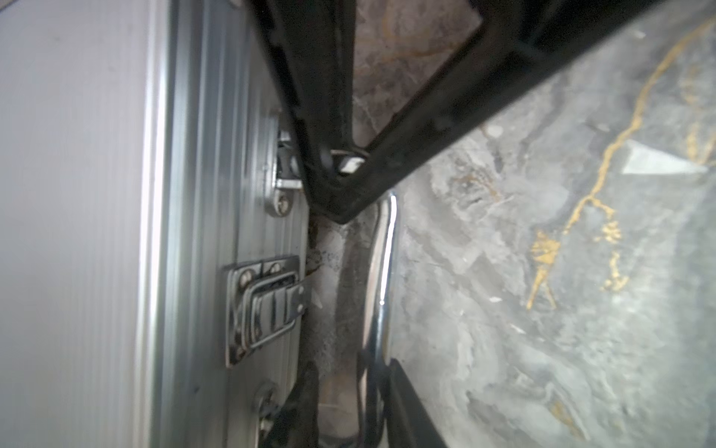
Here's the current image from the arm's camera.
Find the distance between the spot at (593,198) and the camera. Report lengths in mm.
84 millimetres.
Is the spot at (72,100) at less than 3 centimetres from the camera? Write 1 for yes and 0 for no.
0
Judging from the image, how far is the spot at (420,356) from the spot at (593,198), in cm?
8.2 centimetres.
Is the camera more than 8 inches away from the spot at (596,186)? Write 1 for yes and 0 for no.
0
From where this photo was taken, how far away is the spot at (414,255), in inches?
4.1 inches.
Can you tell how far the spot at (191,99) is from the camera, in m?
0.061 metres.
